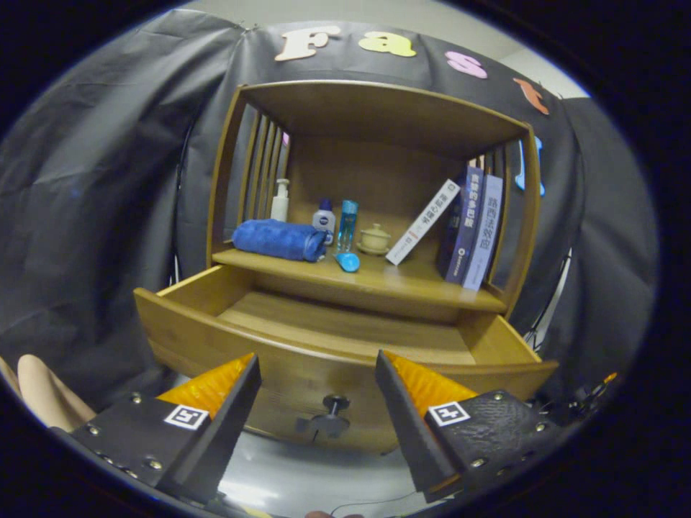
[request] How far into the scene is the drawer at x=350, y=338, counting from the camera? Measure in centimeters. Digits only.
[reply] 38.6
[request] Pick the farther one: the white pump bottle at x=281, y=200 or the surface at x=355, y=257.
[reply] white pump bottle at x=281, y=200
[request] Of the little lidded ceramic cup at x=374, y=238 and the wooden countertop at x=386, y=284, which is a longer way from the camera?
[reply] little lidded ceramic cup
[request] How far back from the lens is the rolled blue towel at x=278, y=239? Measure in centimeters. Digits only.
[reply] 40.9
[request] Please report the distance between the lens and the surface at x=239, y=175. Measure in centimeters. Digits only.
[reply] 68.1
